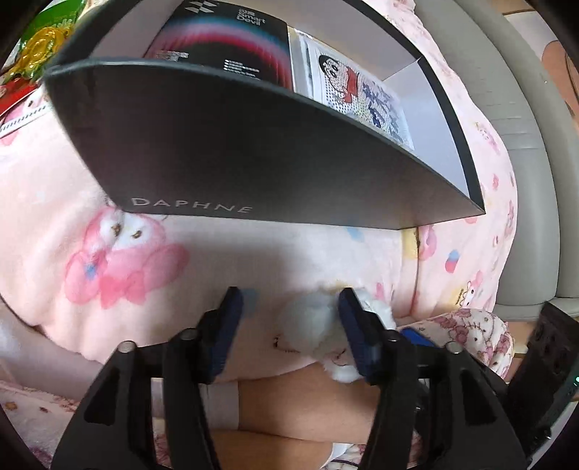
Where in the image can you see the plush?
[318,325]

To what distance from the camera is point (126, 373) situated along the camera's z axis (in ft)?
0.17

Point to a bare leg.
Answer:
(308, 408)

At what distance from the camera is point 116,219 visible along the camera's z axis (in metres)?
0.12

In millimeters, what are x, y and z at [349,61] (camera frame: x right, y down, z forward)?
(76, -221, 205)

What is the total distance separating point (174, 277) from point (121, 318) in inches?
2.13

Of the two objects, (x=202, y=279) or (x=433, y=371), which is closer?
(x=433, y=371)

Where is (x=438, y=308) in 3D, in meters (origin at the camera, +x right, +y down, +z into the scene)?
(0.232, 0.109, 0.277)

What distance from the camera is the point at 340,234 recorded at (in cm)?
21.1

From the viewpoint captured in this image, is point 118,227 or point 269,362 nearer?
point 118,227

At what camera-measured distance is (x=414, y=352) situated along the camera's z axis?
6.4cm

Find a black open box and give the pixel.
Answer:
(253, 152)

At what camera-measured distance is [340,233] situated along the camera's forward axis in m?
0.21

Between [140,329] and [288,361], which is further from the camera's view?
[288,361]

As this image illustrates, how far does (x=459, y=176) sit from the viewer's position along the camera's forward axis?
196 mm

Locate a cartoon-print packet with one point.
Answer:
(366, 97)

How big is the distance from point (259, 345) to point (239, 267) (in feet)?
0.22

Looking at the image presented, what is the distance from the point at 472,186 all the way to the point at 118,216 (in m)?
0.34

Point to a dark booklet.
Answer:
(231, 47)

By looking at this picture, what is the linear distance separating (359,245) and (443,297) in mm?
198

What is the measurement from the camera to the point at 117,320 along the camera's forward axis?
0.12m

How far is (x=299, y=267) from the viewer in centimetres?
19.2
